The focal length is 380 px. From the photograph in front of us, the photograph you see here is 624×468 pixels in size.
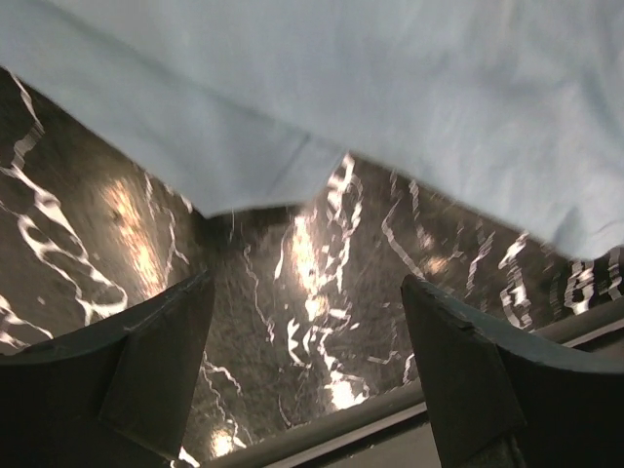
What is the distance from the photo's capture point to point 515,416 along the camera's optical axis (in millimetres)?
69

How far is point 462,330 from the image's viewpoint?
9.3cm

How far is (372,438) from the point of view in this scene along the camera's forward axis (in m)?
0.298

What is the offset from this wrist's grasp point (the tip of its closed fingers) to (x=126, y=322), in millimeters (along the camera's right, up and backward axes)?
(-44, -2, 56)

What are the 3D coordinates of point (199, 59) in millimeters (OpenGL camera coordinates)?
(-61, 96, -203)

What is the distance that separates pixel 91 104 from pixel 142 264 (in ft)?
0.297

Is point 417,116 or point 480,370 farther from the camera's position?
point 417,116

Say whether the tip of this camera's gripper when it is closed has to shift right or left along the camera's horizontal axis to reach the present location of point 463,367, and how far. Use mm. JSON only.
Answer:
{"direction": "right", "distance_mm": 39}

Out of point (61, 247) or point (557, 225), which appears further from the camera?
point (557, 225)

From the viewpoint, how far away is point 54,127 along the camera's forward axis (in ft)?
0.638

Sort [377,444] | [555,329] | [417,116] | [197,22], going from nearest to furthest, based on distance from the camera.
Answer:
1. [197,22]
2. [417,116]
3. [377,444]
4. [555,329]

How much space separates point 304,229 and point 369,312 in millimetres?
78

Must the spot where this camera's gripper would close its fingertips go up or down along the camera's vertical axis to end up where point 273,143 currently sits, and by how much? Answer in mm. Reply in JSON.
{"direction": "up", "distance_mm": 74}

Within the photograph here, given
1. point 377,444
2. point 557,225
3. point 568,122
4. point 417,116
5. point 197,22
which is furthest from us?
point 377,444

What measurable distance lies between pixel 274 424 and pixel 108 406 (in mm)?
221

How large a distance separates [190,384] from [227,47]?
0.560ft

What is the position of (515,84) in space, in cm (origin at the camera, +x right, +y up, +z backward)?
(12.8, 9.7, -23.8)

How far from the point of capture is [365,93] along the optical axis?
21.6 centimetres

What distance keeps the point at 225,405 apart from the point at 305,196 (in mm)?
152

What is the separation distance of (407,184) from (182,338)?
7.19 inches

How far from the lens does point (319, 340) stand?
0.264m

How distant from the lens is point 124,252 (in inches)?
8.57

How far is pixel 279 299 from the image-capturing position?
9.80 inches

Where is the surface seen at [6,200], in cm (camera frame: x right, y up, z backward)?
(-16.1, 2.0, -19.7)

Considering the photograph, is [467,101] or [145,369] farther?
[467,101]

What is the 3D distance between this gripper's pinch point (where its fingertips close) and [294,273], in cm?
9.9

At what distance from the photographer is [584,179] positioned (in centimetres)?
26.0
